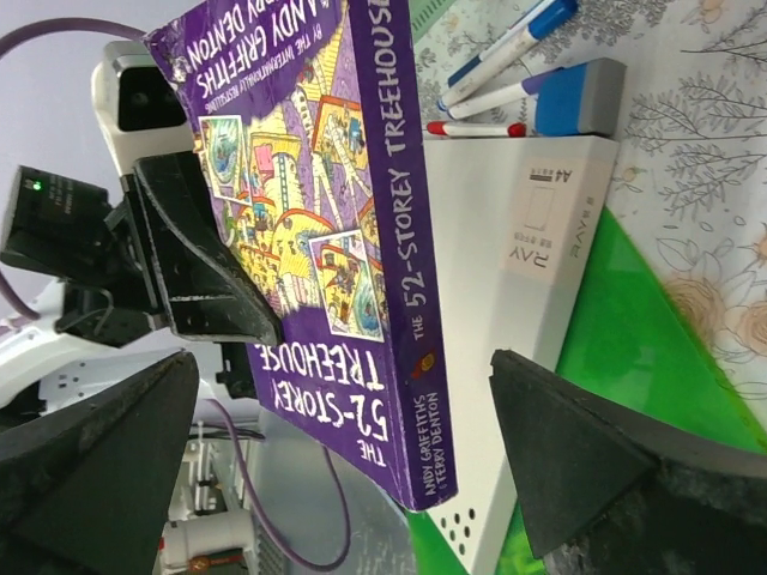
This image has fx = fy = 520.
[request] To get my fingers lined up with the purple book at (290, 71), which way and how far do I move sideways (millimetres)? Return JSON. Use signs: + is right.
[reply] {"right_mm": -18}
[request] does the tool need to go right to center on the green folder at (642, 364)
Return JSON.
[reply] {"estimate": true}
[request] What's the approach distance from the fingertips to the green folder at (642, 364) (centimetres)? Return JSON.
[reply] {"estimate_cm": 7.5}
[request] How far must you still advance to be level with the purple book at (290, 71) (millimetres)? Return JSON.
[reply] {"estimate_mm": 91}
